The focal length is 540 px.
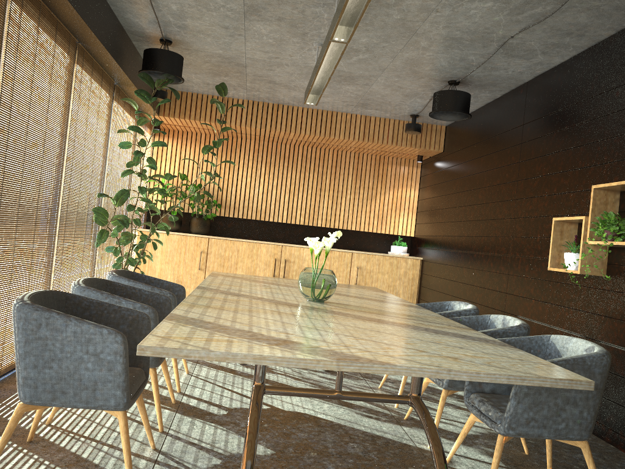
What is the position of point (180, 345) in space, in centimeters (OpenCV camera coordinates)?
(-50, 42, 206)

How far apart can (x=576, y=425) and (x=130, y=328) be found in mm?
2638

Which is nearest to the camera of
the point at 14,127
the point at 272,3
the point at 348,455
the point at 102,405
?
the point at 102,405

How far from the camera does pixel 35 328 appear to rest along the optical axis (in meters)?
2.68

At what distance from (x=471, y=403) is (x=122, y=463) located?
7.00 ft

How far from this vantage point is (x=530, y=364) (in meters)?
2.41

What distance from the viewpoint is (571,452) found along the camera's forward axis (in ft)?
13.3

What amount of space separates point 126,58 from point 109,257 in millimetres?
2668

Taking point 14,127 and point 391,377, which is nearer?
point 14,127

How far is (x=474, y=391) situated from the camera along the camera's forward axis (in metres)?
3.52

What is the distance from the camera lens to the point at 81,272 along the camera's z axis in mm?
6177

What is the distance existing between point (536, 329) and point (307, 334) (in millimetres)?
3847

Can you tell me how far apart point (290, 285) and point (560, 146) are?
10.1ft

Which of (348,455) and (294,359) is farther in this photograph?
(348,455)

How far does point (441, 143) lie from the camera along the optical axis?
8.98 m

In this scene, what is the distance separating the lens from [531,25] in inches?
189

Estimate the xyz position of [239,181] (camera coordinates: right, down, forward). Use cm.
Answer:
(-131, -95, 973)

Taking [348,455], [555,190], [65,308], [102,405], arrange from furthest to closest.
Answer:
1. [555,190]
2. [348,455]
3. [65,308]
4. [102,405]

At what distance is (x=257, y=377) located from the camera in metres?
2.75

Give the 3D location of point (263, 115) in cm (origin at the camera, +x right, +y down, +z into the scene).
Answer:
(-79, -191, 865)

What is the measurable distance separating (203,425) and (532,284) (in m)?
3.76

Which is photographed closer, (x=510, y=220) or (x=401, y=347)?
(x=401, y=347)

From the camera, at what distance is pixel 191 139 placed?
9.84m
